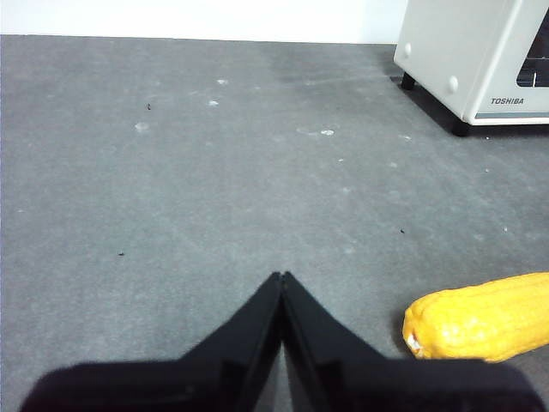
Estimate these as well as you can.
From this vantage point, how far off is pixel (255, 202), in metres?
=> Around 0.337 m
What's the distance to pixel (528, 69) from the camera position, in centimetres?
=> Around 40.2 cm
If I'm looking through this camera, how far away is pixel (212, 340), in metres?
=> Around 0.087 m
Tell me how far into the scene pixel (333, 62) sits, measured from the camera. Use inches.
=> Around 25.5 in
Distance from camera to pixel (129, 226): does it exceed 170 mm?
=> Yes
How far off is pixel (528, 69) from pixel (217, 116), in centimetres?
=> Around 33.6 cm
